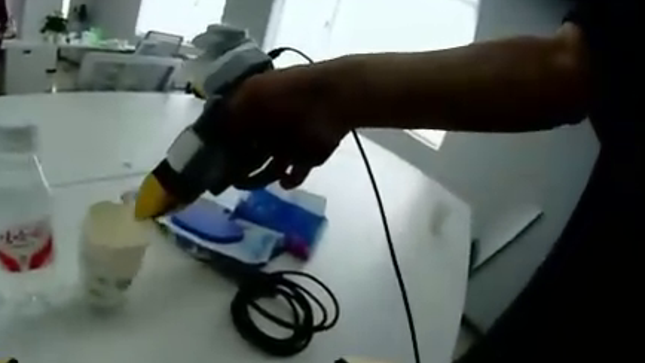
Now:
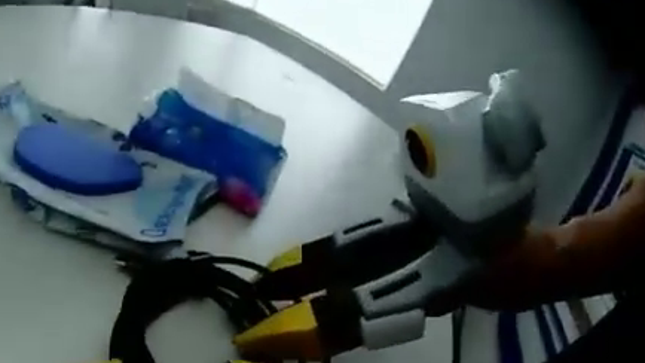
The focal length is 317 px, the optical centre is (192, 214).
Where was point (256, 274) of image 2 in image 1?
[305, 279]
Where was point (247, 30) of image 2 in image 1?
hidden
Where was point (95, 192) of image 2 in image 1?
[221, 241]
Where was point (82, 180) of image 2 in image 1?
[214, 235]
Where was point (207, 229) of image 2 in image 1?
[279, 263]
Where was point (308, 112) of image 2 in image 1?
[355, 187]
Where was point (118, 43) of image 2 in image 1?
hidden
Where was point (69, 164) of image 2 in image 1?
[206, 226]
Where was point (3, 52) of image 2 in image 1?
[133, 143]
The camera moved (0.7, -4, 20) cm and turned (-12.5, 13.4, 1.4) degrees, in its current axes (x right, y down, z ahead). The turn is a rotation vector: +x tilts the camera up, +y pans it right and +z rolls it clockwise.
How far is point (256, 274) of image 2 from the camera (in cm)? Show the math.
Match in image 1: (305, 279)
Lens distortion: too large to triangulate
Estimated depth ≈ 21.8 cm
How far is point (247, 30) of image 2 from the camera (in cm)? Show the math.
Match in image 1: hidden, so can't triangulate
Estimated depth ≈ 227.4 cm
